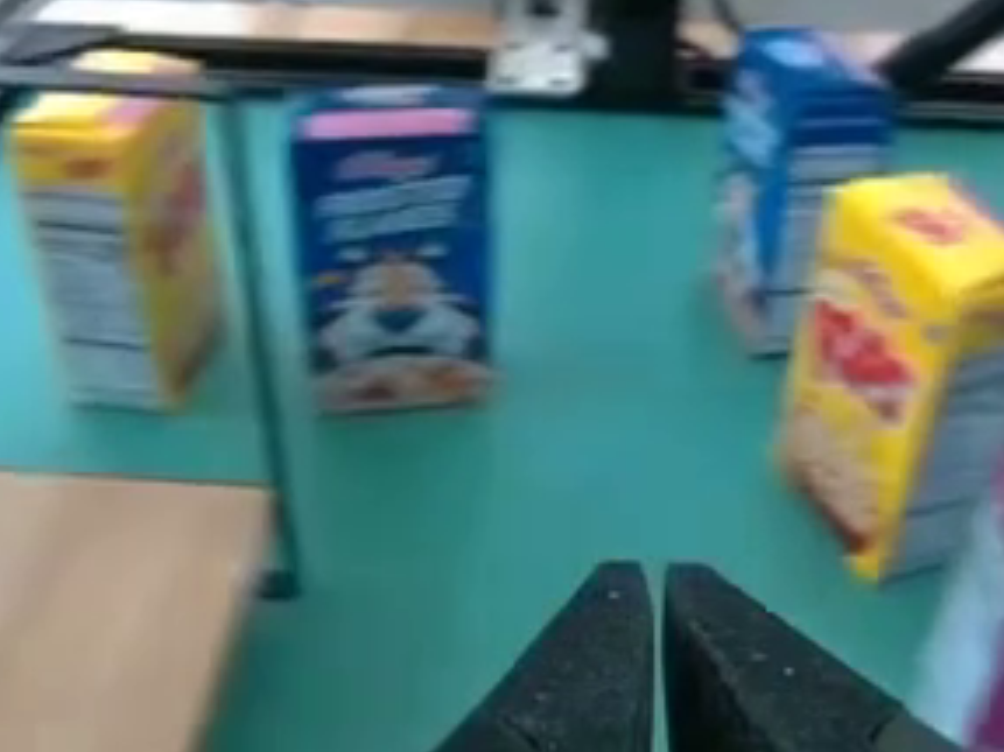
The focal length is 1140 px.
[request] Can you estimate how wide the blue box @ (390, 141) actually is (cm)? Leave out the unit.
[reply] 6.8
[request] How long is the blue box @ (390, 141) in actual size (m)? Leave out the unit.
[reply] 0.124
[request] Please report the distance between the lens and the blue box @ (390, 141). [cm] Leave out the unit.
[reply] 38.7
